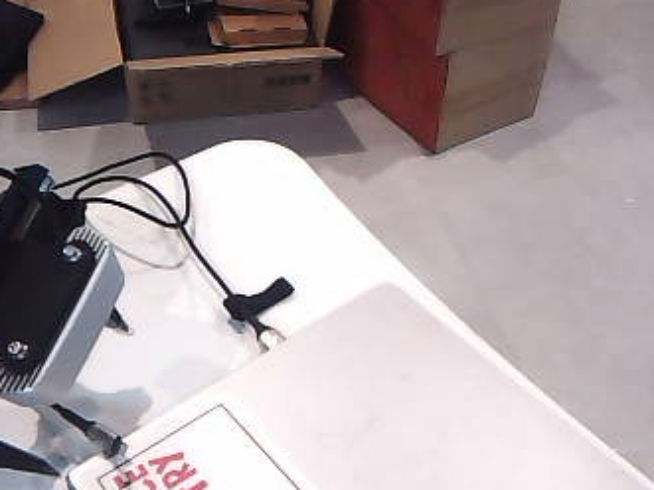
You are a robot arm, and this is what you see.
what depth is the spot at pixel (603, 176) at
71.4 inches.

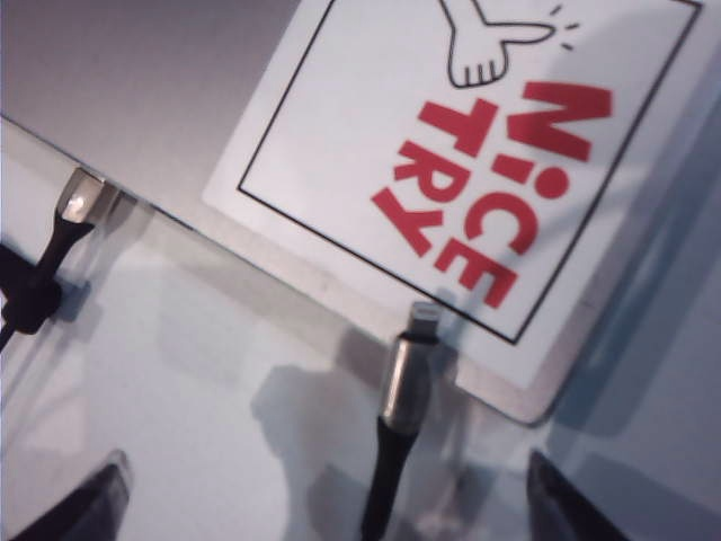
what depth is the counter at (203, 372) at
5.8 inches.

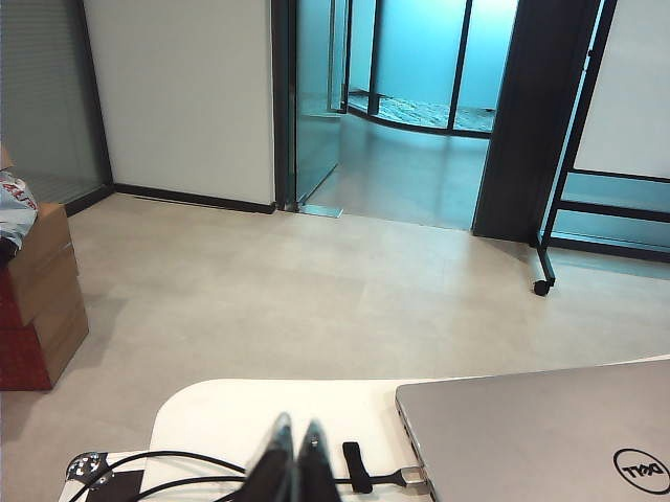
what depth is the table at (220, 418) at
16.0 inches.

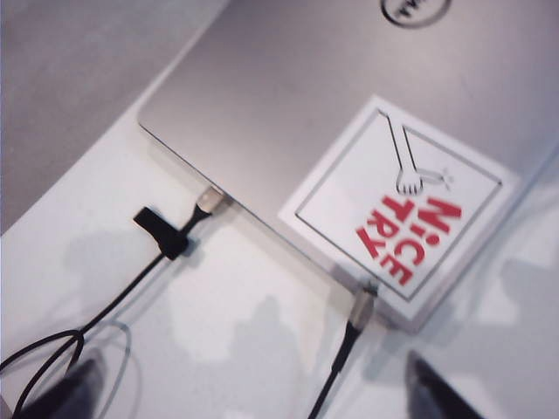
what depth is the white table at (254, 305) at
9.4 inches.

